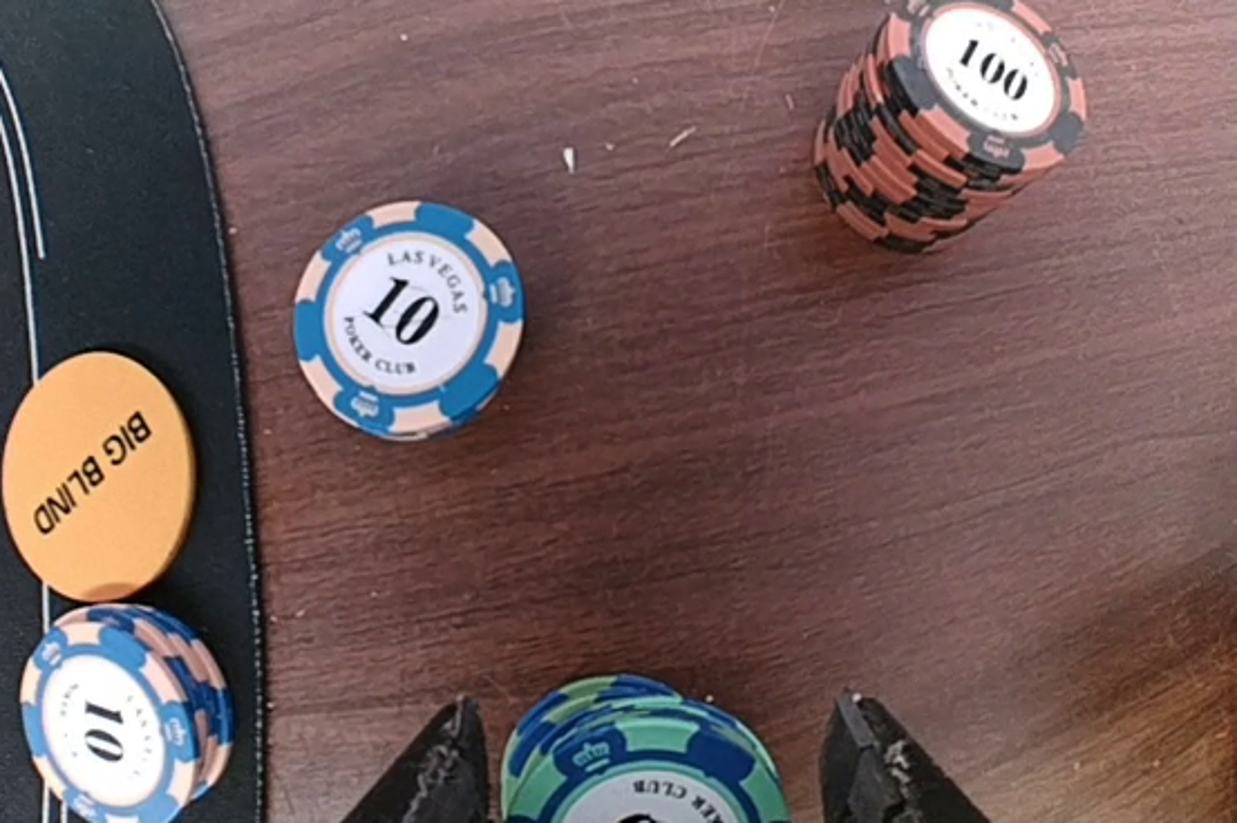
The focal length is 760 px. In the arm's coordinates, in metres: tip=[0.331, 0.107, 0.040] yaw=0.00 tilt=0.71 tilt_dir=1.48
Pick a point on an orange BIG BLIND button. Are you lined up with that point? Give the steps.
Orange BIG BLIND button: pixel (99, 473)
Where the gripper would land if lowered vertically: (662, 740)
Error right in the image ≈ -0.105 m
Error up in the image ≈ 0.036 m
Image right, in the arm's axes = (cos(yaw), sin(yaw)) = (cos(0.00), sin(0.00)) = (1.000, 0.000)
Image up, in the arm's axes = (-sin(yaw), cos(yaw)) = (0.000, 1.000)
Move = error right * image right + error up * image up = -0.105 * (1.000, 0.000) + 0.036 * (0.000, 1.000) = (-0.105, 0.036) m
New position = tip + move = (0.331, 0.107) + (-0.105, 0.036) = (0.226, 0.143) m
Distance to move = sqrt((-0.105)^2 + 0.036^2) = 0.111 m
Lined up (within 0.02 m)? 0.111 >= 0.02, so no
